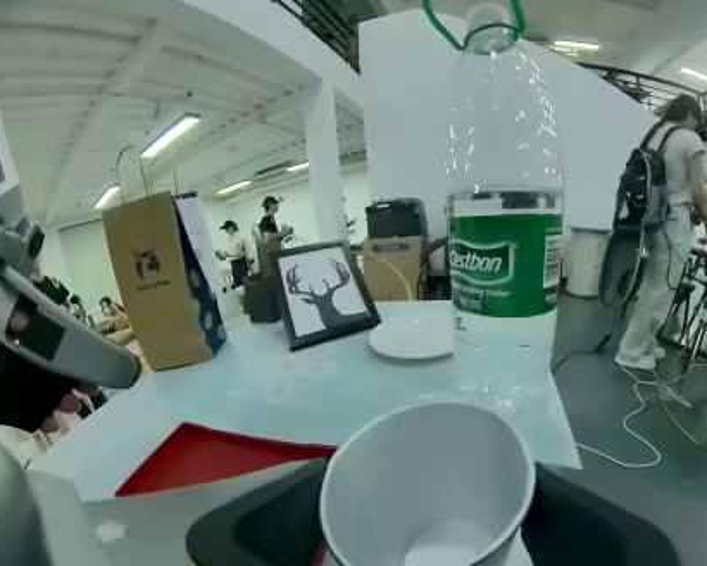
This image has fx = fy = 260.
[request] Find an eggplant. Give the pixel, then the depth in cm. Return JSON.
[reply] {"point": null, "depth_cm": null}
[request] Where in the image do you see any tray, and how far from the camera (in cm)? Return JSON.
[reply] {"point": [204, 459], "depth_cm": 19.9}
